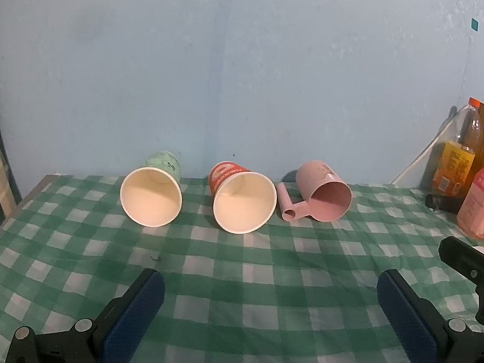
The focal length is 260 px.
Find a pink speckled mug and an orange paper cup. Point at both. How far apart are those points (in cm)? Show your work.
Pink speckled mug: at (328, 195), depth ≈ 43.2 cm
Orange paper cup: at (244, 195), depth ≈ 37.6 cm
Offset across the image ≈ 13.7 cm
Depth offset = 43.2 - 37.6 = 5.6 cm
Distance = √(offset across the image² + depth offset²) = √(13.7² + 5.6²) = 14.8 cm
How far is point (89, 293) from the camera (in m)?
0.213
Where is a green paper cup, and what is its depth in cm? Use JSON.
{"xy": [151, 197], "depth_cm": 34.8}
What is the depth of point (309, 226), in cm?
39.2
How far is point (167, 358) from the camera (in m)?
0.181
